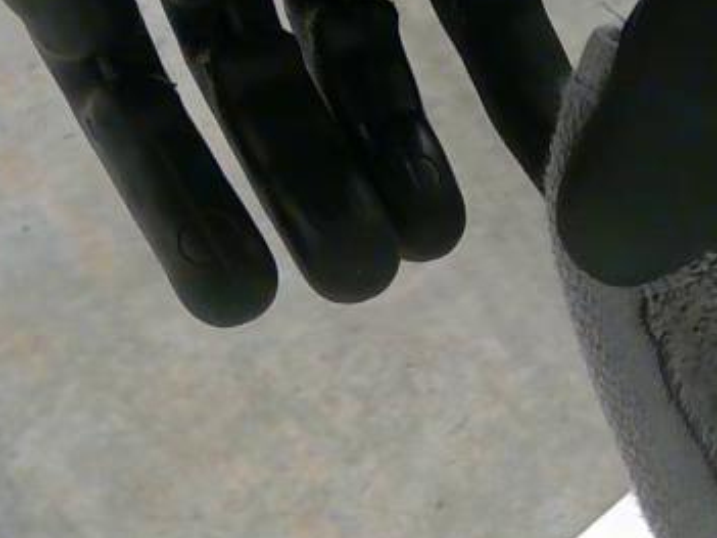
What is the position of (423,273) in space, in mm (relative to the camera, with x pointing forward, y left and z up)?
(686, -57, -4)

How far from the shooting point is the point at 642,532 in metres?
0.609

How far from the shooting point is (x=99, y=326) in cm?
65.8

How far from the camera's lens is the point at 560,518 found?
0.679 metres

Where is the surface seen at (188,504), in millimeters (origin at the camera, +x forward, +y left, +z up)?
(653, 135, -190)

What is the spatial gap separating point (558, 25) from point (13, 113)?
0.463 metres

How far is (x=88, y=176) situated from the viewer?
0.667m

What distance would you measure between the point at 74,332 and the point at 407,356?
0.267 meters

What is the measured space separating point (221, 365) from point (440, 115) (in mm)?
280

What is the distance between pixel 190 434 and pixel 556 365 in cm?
31.4

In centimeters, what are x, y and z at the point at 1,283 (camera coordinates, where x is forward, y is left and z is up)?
(65.4, 27.7, -1.2)

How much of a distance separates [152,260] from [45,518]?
218 millimetres

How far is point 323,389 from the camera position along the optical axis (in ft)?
2.198

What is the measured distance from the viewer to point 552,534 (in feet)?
2.220

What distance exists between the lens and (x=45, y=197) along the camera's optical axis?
0.662 metres

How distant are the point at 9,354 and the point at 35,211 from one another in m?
0.114

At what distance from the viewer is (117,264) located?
663 millimetres

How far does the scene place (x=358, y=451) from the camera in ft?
2.193
